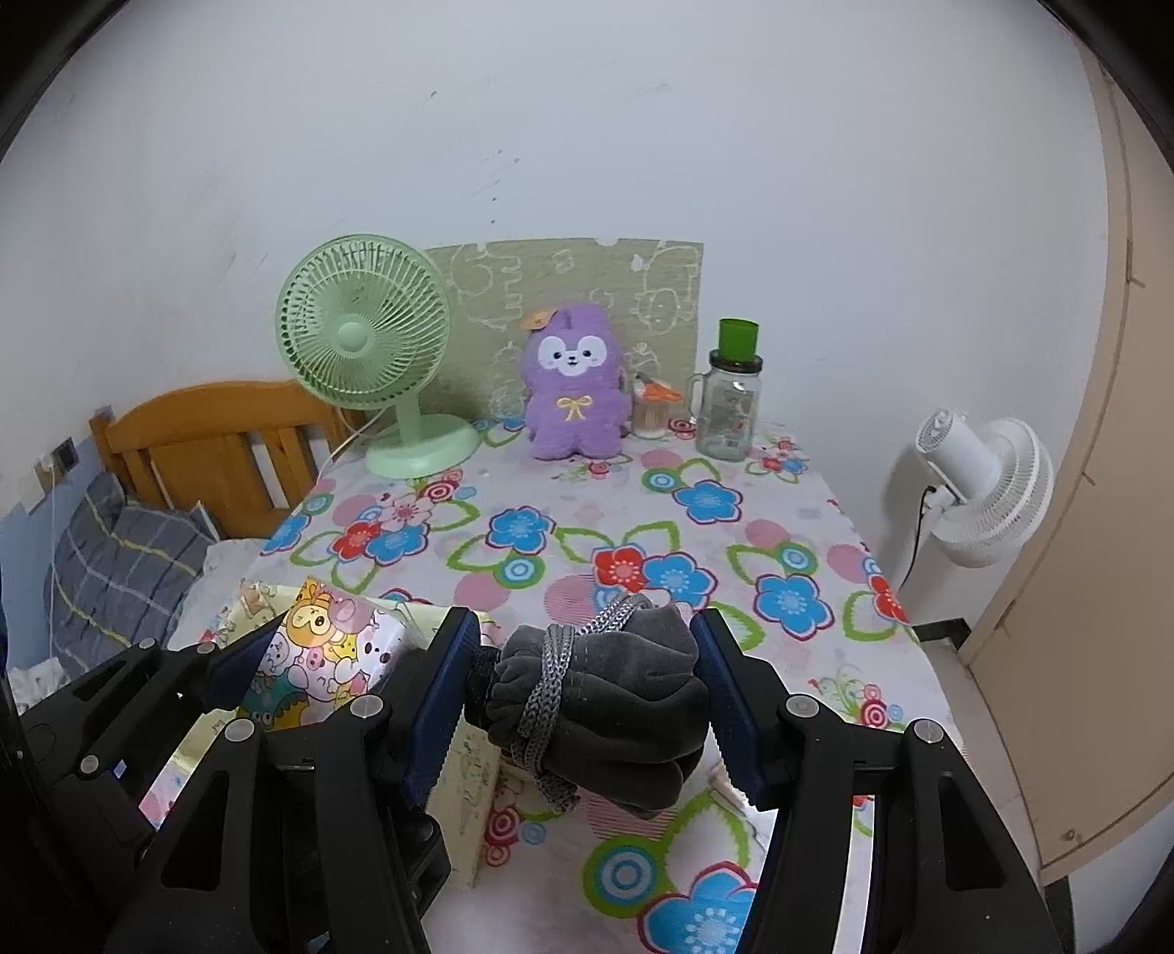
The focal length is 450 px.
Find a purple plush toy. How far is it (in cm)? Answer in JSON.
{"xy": [577, 409], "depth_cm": 58.4}
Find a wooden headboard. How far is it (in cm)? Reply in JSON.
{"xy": [205, 459], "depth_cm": 74.4}
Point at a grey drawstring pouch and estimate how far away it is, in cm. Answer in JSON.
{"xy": [621, 726], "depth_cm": 9.3}
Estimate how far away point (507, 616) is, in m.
0.389
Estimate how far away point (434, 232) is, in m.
0.566
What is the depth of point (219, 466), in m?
0.757
